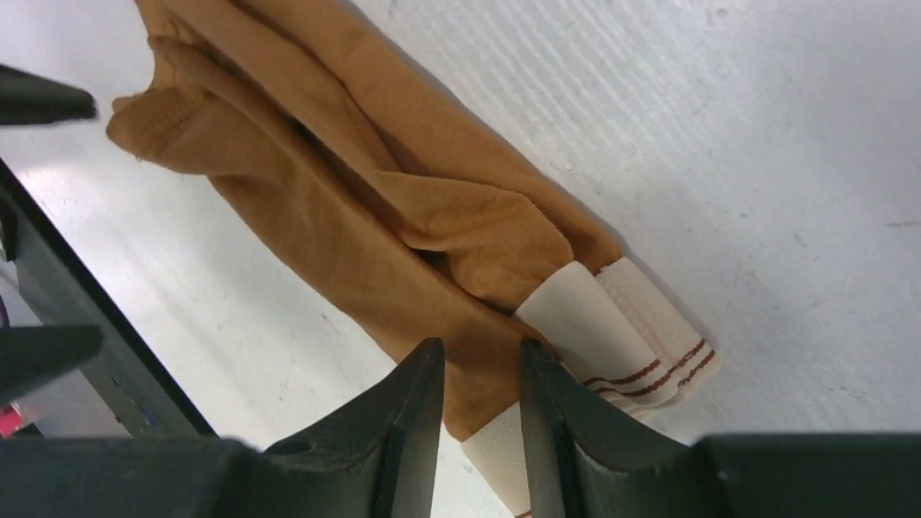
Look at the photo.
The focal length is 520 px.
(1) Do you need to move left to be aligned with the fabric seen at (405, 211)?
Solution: Yes
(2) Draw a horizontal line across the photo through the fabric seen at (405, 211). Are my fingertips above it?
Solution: No.
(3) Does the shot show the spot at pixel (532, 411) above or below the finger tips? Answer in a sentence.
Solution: The spot at pixel (532, 411) appears below the finger tips in the shot.
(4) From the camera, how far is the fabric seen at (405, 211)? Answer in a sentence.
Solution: Looking through the camera, the fabric seen at (405, 211) is about 14 cm away.
